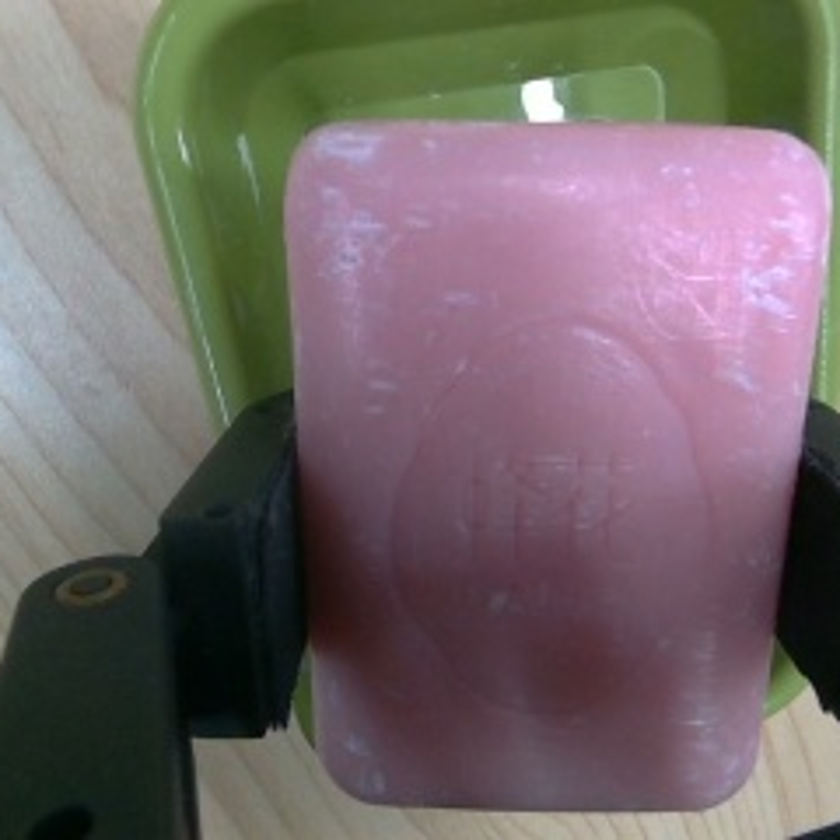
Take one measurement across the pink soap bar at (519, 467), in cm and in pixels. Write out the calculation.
Physical size ≈ 5.0 cm
Endpoints: (302, 464), (792, 471)
Size in the image = √((792 - 302)² + (471 - 464)²) = 490 px
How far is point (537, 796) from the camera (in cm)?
8.5
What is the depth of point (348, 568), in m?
0.079
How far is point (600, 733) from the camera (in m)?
0.083
